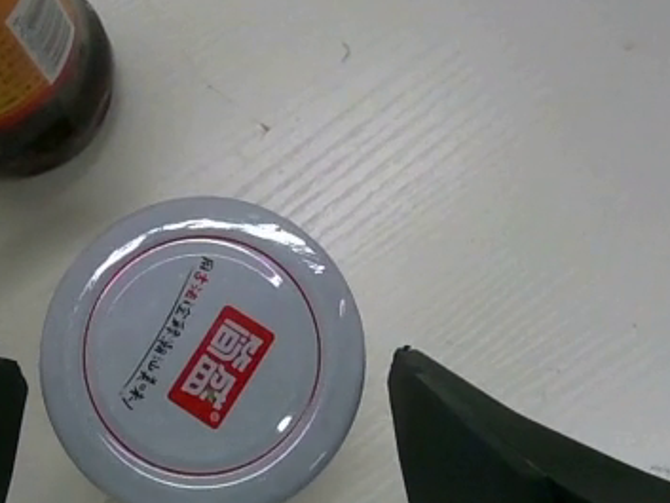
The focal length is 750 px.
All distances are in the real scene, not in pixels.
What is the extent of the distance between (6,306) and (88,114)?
0.067m

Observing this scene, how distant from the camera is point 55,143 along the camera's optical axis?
0.715 feet

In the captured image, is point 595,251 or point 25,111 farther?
point 595,251

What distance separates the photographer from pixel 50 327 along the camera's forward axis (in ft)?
0.446

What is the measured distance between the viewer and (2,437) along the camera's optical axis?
129mm

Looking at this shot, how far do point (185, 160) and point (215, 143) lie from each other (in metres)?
0.011

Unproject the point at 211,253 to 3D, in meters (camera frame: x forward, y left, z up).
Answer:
(0.139, 0.023, 0.000)

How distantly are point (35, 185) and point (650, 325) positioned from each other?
0.199m

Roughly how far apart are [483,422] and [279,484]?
45mm

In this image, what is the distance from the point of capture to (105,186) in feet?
0.781

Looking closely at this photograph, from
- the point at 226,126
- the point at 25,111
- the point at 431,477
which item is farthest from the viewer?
the point at 226,126

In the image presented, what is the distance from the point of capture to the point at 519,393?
0.235m

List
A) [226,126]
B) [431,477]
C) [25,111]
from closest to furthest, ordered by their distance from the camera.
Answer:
[431,477] → [25,111] → [226,126]

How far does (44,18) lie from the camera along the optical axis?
17.7 centimetres

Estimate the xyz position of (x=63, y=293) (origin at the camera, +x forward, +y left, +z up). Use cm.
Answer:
(13.8, 5.2, -0.8)

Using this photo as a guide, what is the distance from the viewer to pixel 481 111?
25.3cm

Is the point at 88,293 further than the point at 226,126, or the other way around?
the point at 226,126

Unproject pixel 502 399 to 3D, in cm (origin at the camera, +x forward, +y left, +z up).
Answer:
(23.4, -5.0, -4.5)

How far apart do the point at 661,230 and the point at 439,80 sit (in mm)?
84

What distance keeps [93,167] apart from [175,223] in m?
0.112

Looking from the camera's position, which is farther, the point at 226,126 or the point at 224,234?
the point at 226,126

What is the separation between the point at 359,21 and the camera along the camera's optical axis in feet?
0.840

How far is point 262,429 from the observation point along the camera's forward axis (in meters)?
0.133
